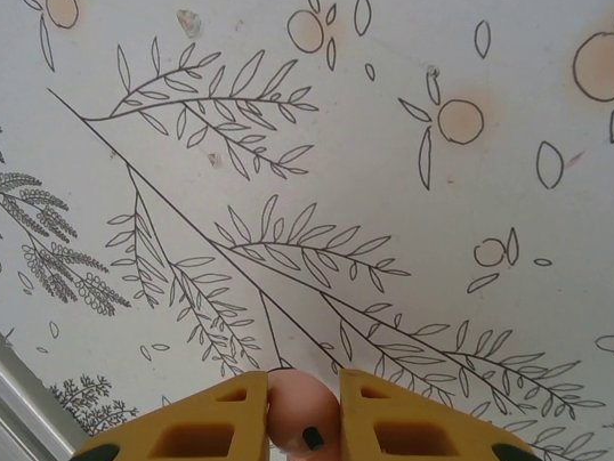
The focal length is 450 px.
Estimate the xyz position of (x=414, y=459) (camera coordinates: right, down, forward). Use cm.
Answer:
(1.5, 3.1, 6.1)

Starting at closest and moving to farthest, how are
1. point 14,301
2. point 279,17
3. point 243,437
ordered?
point 243,437 → point 279,17 → point 14,301

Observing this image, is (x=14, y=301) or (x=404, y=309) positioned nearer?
(x=404, y=309)

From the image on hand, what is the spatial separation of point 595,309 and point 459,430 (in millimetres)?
41

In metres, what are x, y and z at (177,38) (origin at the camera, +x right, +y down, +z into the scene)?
(-0.027, -0.040, 0.093)

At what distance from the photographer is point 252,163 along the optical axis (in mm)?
97

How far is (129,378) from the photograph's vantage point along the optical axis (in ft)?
0.411

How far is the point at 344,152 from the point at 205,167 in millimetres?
31

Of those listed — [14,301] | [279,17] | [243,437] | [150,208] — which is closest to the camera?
[243,437]

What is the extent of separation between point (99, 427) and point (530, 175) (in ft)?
0.445

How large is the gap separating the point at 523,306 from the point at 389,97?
0.050m

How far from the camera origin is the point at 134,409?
12.9 cm

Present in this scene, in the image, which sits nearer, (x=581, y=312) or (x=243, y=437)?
(x=243, y=437)

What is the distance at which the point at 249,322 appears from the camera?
0.109 metres

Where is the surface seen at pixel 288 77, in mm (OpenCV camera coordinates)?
(-4, -31, 90)

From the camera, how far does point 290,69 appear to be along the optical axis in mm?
89

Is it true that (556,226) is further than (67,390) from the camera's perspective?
No

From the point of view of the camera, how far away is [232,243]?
10.4cm

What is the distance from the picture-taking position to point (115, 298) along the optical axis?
0.118 metres

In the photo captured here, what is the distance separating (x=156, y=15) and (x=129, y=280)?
64mm

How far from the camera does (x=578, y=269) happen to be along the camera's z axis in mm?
86

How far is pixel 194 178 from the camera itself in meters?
0.102

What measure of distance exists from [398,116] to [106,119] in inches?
2.61
